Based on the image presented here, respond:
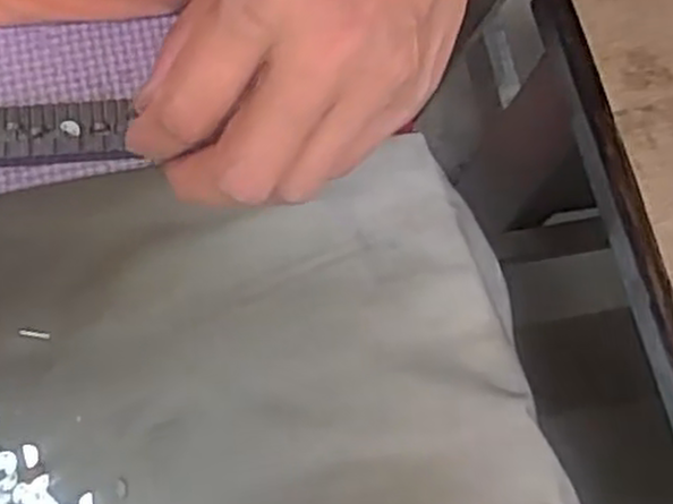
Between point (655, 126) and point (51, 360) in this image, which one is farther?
point (655, 126)

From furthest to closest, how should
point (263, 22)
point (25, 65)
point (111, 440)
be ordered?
1. point (25, 65)
2. point (111, 440)
3. point (263, 22)

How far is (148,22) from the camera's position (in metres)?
0.276

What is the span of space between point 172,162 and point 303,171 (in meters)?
0.040

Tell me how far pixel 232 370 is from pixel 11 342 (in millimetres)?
69

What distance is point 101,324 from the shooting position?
0.251 metres

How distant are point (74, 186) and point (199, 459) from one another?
0.094 meters

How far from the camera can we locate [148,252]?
0.258 metres

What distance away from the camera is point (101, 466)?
24.3cm

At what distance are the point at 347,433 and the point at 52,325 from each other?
0.097 meters

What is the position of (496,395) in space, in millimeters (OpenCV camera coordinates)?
(49, 45, 274)

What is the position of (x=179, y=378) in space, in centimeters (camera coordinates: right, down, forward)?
(-4.9, 3.9, 25.3)

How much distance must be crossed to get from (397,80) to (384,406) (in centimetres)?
10.2

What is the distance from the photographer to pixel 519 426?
0.275 metres

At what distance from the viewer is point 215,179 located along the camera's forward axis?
215 millimetres

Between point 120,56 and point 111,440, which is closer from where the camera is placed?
point 111,440

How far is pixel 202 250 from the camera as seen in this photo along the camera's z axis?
262 millimetres

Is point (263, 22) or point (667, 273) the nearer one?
point (263, 22)

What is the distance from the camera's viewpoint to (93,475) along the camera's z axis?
9.51 inches

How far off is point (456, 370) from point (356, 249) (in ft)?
0.162

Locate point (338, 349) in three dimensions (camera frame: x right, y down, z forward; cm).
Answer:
(-0.1, 3.0, 26.5)

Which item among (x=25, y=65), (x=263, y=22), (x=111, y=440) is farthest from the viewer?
(x=25, y=65)

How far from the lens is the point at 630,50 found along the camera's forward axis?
28.2 centimetres
